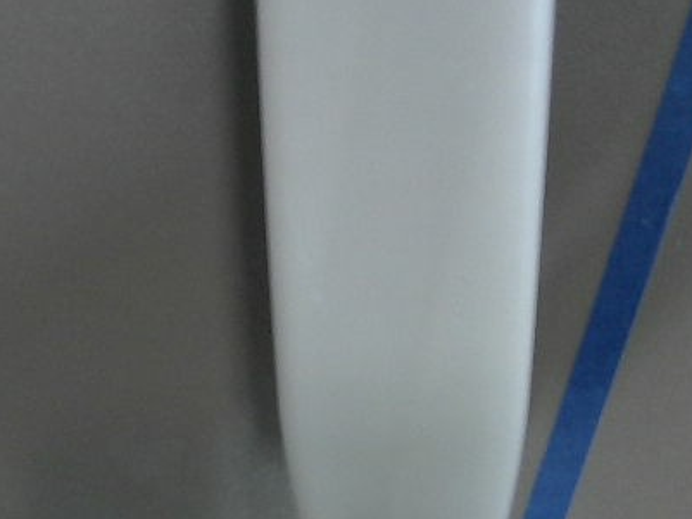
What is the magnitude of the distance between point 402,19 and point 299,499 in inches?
3.15

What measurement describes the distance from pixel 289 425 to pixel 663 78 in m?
0.103

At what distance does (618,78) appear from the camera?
0.536ft

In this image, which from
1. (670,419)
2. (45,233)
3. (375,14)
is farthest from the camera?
(670,419)

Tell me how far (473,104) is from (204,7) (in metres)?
0.062

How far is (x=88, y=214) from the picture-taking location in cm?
16.4

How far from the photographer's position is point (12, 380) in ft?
0.564

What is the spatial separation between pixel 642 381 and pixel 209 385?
97 mm

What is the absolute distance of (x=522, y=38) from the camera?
0.123m

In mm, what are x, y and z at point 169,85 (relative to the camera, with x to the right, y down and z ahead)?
(-35, -35, 158)

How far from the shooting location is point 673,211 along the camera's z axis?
6.75 inches

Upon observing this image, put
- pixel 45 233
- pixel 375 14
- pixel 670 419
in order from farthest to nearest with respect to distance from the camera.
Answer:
pixel 670 419, pixel 45 233, pixel 375 14

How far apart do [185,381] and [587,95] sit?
4.11 inches

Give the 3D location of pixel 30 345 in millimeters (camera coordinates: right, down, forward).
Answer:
(-68, 19, 170)

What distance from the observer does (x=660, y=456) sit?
187 millimetres

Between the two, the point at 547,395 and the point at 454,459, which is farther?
the point at 547,395

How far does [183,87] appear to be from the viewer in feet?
0.519

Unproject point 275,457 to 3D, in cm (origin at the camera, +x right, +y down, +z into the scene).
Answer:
(-1.6, 4.5, 18.1)

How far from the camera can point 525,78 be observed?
125mm

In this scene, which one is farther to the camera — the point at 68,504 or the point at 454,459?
the point at 68,504

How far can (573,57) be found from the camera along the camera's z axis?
162mm

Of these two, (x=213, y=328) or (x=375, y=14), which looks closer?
(x=375, y=14)

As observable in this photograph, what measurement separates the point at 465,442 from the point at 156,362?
0.246 feet
